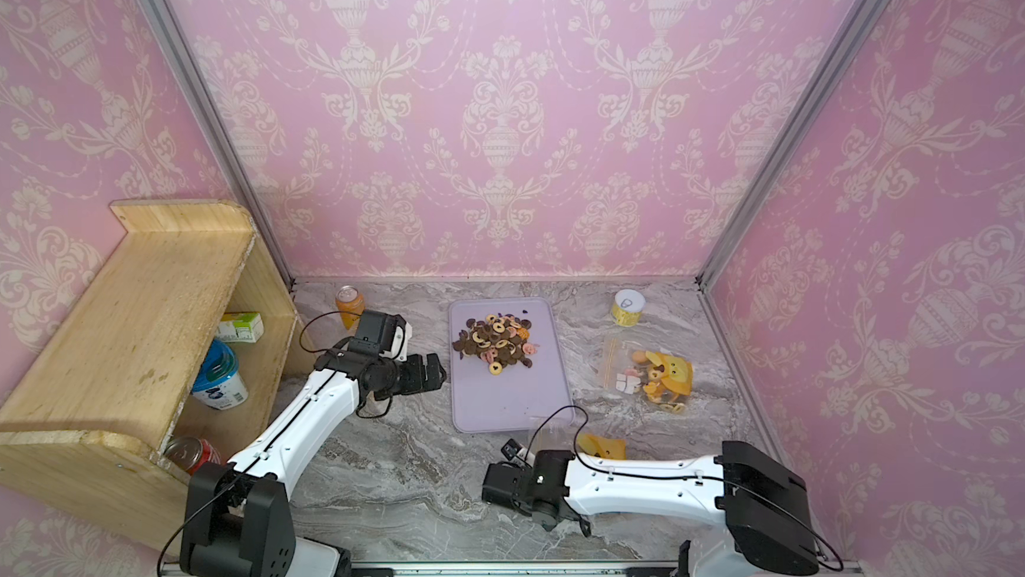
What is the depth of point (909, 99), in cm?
69.2
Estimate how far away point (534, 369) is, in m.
1.05
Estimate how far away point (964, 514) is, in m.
0.62
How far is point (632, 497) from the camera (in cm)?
50.0
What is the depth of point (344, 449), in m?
0.92
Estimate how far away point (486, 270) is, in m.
1.25
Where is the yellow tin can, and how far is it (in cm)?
(627, 306), 109.9 cm
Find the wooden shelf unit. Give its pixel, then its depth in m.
(187, 328), 0.583 m
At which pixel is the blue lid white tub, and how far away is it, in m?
(218, 385), 0.683 m
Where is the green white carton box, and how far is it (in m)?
(244, 327), 0.791 m
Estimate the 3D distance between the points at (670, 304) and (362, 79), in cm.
91.8
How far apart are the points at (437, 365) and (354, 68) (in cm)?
59.0
